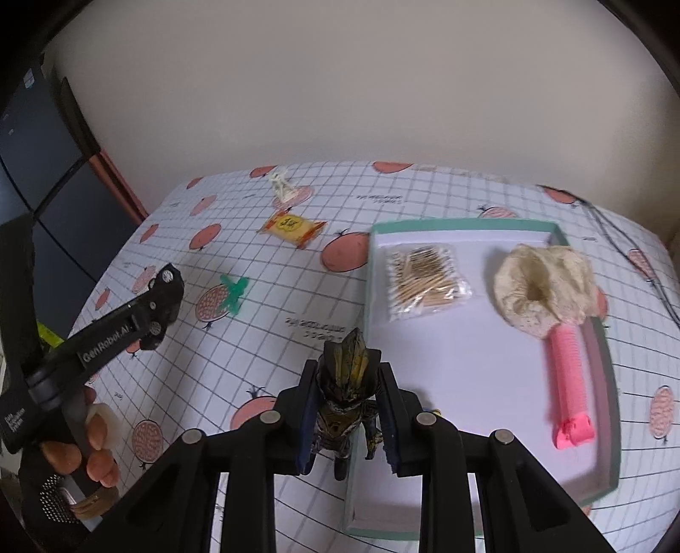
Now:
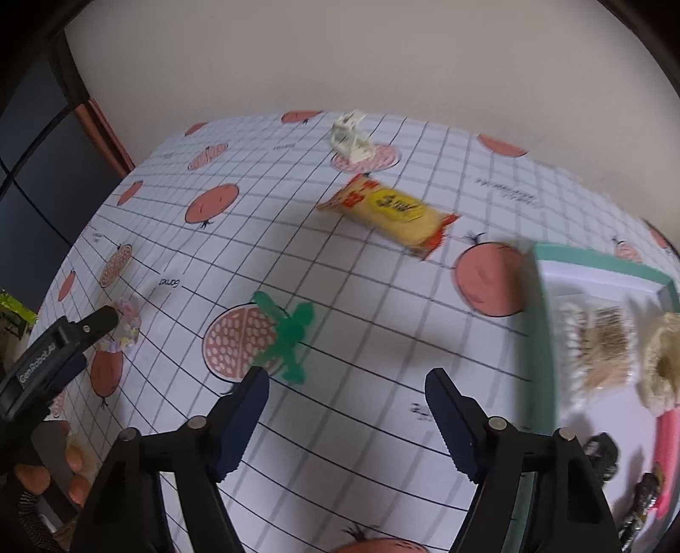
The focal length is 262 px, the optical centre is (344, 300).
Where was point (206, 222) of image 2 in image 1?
[202, 248]
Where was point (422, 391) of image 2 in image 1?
[292, 312]
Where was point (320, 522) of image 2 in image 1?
[236, 387]
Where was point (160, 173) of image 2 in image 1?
[170, 218]
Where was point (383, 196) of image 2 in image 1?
[284, 219]
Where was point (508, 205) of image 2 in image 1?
[374, 207]
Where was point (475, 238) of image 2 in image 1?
[341, 233]
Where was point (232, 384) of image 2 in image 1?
[207, 322]
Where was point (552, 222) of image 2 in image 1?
[409, 210]
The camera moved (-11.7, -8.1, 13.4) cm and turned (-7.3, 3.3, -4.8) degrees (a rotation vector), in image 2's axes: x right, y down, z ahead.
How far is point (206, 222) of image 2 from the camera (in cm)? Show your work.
In image 1: (202, 248)
Lens distortion: too large to triangulate
Estimated depth: about 24.0 cm
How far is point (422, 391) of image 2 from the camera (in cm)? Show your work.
In image 1: (292, 312)
Lens distortion: too large to triangulate
Estimated depth: about 14.1 cm
